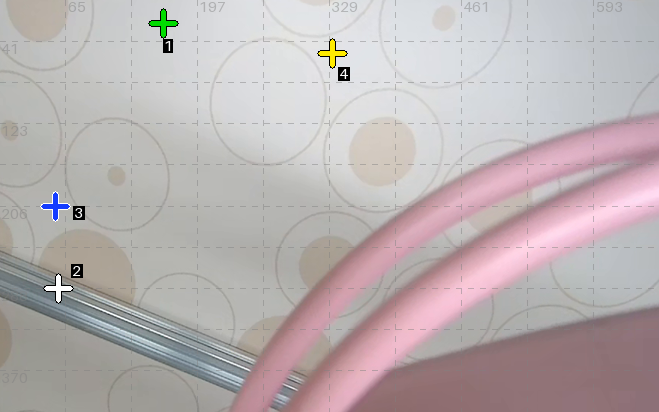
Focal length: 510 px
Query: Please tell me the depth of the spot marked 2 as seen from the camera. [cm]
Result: Its depth is about 46.0 centimetres.
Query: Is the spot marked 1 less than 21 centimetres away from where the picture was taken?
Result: No
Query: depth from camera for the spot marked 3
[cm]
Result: The spot marked 3 sits about 46.6 centimetres away.
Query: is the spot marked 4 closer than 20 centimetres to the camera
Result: No
